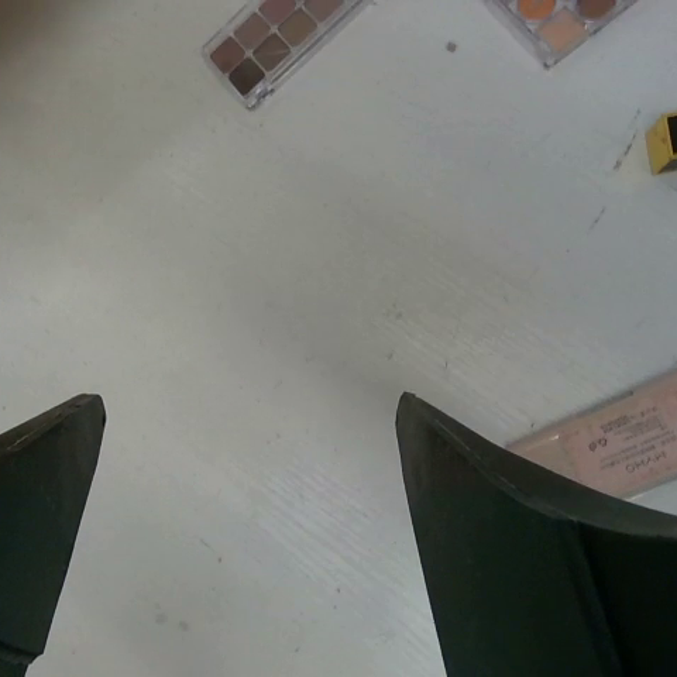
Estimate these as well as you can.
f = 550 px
The range from the camera to the palette at (270,35) is 13 in.
